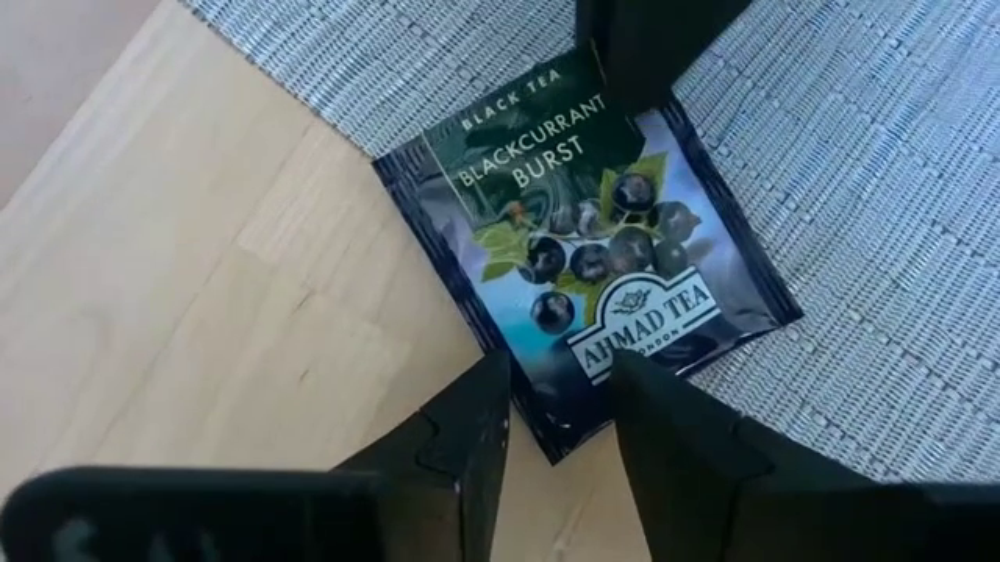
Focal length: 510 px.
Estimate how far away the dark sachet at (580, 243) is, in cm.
11.1
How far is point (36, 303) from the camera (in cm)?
10.5
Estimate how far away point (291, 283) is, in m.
0.108
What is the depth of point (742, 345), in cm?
11.2
